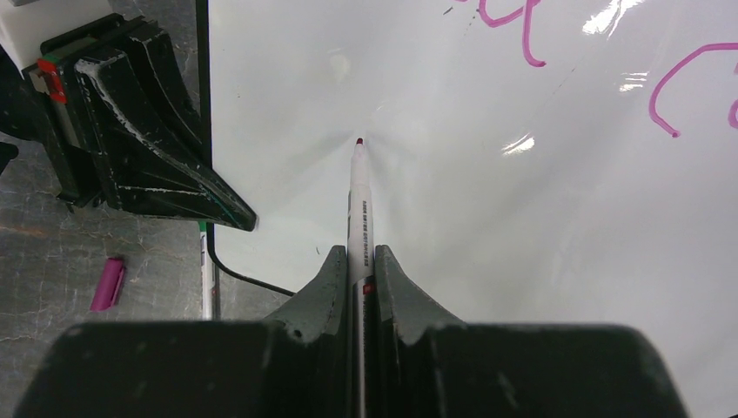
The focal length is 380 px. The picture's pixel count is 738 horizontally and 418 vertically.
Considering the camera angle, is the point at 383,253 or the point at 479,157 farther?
the point at 479,157

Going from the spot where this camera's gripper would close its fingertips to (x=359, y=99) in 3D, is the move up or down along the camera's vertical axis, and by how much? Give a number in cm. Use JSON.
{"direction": "up", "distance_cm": 7.0}

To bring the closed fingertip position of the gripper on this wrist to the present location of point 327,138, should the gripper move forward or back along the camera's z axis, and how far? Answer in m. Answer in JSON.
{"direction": "forward", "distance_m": 0.049}

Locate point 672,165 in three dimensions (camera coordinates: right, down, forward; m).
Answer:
(0.138, -0.021, 0.168)

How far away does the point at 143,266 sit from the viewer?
0.303 metres

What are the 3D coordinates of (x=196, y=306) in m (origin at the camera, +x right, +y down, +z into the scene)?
(-0.139, 0.078, 0.304)

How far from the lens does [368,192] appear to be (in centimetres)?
14.9

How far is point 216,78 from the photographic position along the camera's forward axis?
189 millimetres

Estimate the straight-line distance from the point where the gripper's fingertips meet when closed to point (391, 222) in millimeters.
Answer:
77

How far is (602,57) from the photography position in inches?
5.82

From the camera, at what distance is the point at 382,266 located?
11.7cm

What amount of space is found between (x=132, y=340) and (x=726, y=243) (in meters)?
0.252

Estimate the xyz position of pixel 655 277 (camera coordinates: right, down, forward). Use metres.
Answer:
(0.162, 0.037, 0.208)

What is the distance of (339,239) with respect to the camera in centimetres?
24.4

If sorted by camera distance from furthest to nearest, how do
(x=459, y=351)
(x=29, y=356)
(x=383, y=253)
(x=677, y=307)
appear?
(x=29, y=356) > (x=677, y=307) > (x=383, y=253) > (x=459, y=351)

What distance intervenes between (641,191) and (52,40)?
0.930ft

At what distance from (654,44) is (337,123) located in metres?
0.135

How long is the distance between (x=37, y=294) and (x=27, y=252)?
34 mm

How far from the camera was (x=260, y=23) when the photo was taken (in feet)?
0.548

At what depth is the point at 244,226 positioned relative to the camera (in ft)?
0.802

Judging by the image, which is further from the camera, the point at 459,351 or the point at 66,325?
the point at 66,325

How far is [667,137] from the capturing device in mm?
161

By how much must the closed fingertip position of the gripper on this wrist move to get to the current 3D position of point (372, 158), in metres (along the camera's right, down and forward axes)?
(0.004, -0.045, 0.050)

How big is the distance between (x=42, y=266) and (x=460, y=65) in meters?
0.347

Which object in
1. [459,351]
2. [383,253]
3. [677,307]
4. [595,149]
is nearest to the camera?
[459,351]

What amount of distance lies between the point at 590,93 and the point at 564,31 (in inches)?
1.15

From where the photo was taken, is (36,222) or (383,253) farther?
(36,222)
